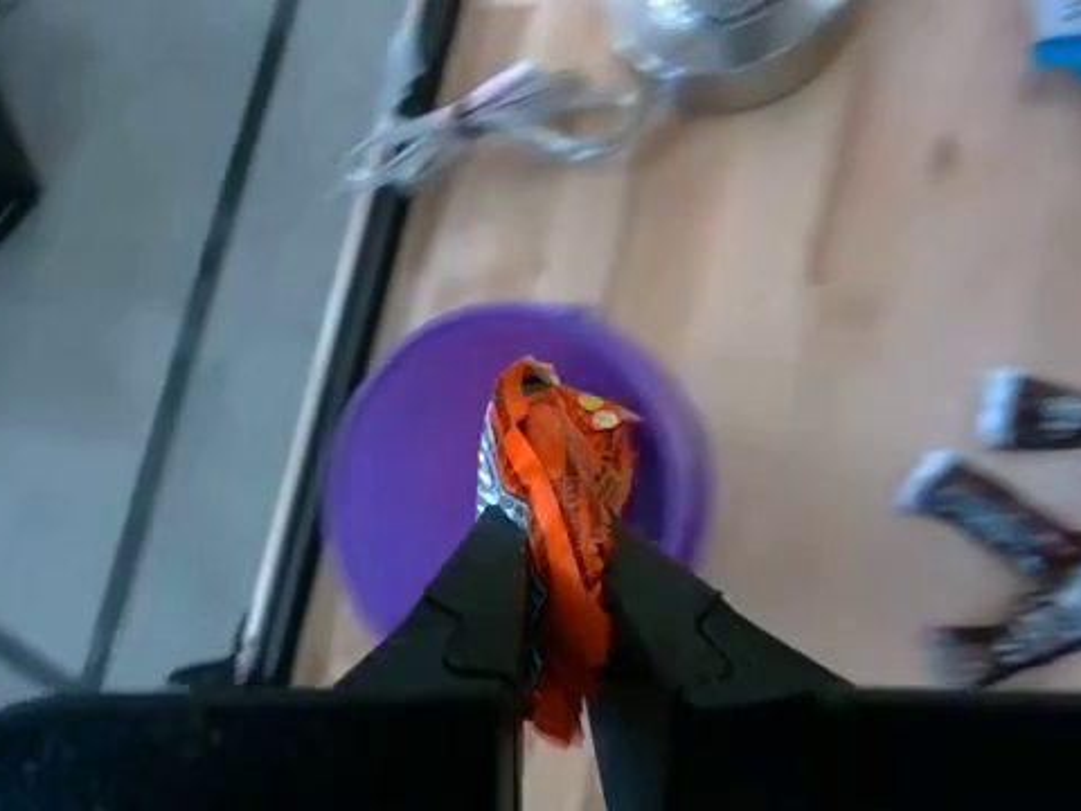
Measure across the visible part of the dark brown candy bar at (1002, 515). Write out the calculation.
Actual span ~ 2.4 cm
Edge pixels: (986, 546), (1014, 493)
Span in pixels = sqrt((1014 - 986)**2 + (546 - 493)**2) = 60 px
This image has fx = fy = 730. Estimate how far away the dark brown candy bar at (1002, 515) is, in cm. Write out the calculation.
Distance from the camera = focal length * actual span / span in pixels = 730 * 2.4 / 60 = 29.2 cm
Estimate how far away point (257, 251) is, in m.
1.72
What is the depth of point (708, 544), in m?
0.35
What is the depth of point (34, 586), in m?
1.90
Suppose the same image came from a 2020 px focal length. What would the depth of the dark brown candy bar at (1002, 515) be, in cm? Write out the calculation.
Distance from the camera = focal length * actual span / span in pixels = 2020 * 2.4 / 60 = 80.8 cm
